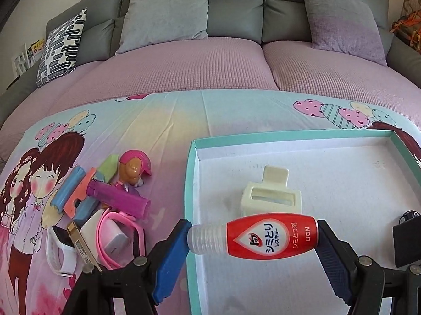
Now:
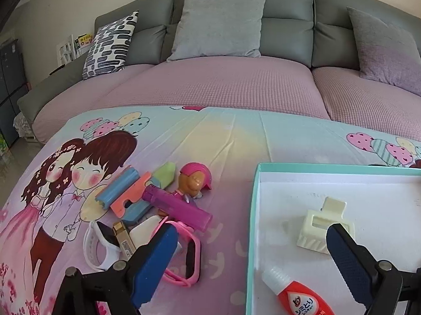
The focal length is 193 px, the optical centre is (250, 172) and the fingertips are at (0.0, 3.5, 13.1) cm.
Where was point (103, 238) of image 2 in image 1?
[59, 242]
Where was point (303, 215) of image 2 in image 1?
[243, 188]
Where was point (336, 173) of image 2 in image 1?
[279, 140]
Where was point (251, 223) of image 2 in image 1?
[186, 203]
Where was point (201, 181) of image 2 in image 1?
[137, 168]
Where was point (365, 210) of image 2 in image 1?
[316, 177]
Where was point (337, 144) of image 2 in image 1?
[283, 113]
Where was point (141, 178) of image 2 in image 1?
[87, 175]
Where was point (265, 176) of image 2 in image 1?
[203, 153]
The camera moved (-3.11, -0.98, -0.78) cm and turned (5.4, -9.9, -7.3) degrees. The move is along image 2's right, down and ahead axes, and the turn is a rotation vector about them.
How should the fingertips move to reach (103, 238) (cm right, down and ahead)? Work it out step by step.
Match in image 1: (59, 242)
Lens distortion: too large to triangulate
Estimated depth ~ 14.5 cm
Right of the camera ~ -14.9 cm
Down from the camera ~ 6.7 cm
From the fingertips = (right, down, depth) - fingertips = (-14.9, 6.7, 14.5) - (0.0, 3.5, 13.1) = (-14.9, 3.2, 1.4) cm
Between the fingers? no
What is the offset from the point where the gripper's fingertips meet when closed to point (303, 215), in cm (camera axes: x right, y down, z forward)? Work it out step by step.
Match in image 1: (243, 188)
Lens distortion: small
Without the rotation = (243, 188) rotated by (-5.4, 9.9, 7.3) degrees = (273, 208)
Shift in x = 273 - 303 = -30 px
Pixels from centre = 273 - 250 = 23 px
Depth = (focal length * move right - pixels from centre * move ahead) / shift = (193 * (-3.11) - 23 * (-0.78)) / (-30) = (-600.23 - (-17.94)) / (-30) = -582.29 / (-30) = 19.4 cm
Right of the camera ~ 5.6 cm
Down from the camera ~ 4.5 cm
From the fingertips = (right, down, depth) - fingertips = (5.6, 4.5, 19.4) - (0.0, 3.5, 13.1) = (5.6, 1.0, 6.3) cm
Between the fingers? no
